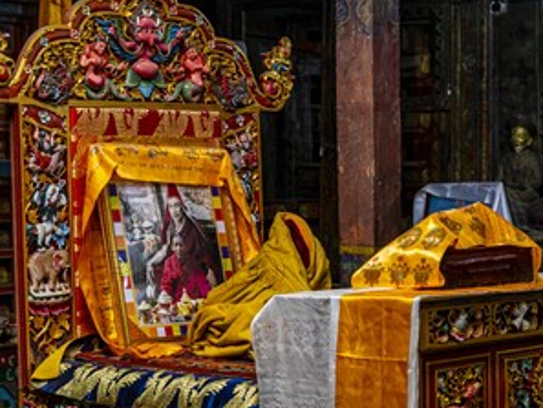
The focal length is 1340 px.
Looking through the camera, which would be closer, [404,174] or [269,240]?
[269,240]

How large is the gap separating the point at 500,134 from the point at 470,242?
377cm

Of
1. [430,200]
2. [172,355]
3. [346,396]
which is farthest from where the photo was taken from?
[430,200]

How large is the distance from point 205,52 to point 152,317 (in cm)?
119

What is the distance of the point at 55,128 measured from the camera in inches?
209

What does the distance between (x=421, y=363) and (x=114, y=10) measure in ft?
7.40

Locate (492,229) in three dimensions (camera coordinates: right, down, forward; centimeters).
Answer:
(77, 9, 467)

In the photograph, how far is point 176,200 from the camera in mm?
5629

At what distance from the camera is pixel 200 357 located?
507cm

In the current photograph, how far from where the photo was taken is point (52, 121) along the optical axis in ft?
17.4

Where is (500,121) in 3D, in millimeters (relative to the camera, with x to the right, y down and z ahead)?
(1391, -501, 8121)

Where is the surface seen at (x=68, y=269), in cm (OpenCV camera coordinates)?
(-80, 26, 531)

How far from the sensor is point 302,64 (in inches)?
356

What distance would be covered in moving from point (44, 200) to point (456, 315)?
6.32 ft

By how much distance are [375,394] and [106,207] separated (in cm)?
184

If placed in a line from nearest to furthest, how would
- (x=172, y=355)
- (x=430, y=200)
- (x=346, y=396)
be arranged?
1. (x=346, y=396)
2. (x=172, y=355)
3. (x=430, y=200)

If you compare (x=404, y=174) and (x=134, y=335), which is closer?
(x=134, y=335)

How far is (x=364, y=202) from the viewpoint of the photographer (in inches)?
227

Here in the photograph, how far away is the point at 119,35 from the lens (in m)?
5.50

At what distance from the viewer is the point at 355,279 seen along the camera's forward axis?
4.42 metres

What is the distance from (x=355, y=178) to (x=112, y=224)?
1.10 metres

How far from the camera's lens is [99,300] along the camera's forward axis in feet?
17.7

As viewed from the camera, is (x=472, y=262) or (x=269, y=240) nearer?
(x=472, y=262)
